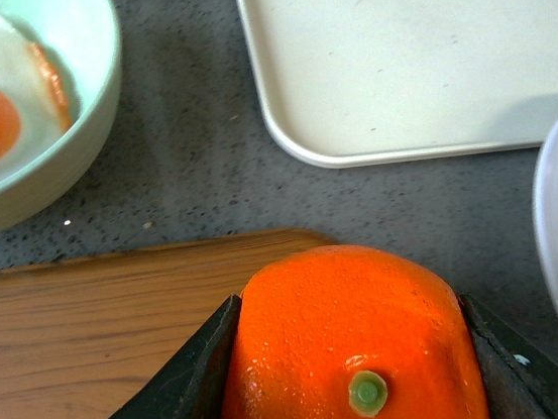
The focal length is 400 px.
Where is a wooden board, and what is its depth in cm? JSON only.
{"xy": [82, 330], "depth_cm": 13.6}
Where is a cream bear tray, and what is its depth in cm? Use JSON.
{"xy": [388, 68], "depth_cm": 22.9}
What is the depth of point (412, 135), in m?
0.212
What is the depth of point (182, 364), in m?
0.073
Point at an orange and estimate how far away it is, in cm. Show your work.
Position in the image: (346, 327)
Edges: (233, 352), (473, 352)
Apparent span = 473 - 233 = 240 px
True span ≈ 5.0 cm
Distance from the camera = focal length · true span / apparent span = 400 · 5.0 / 240 = 8.3 cm
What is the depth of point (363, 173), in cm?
19.7
